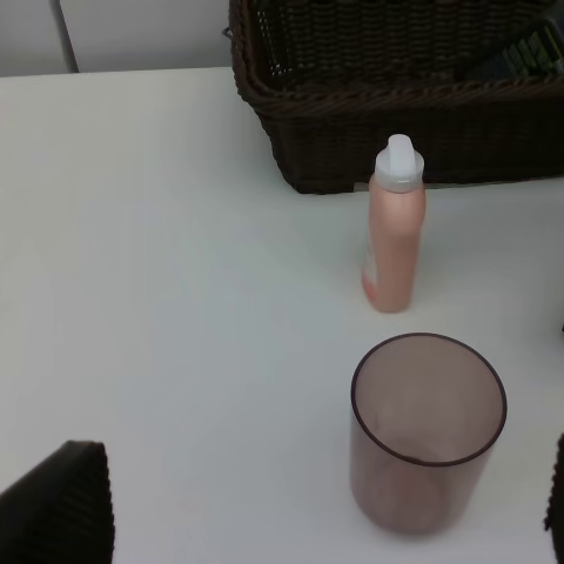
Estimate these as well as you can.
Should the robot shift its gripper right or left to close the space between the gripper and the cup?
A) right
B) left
A)
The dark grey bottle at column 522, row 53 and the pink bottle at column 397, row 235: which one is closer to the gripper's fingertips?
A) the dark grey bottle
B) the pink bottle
B)
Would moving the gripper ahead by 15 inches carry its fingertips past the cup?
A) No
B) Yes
B)
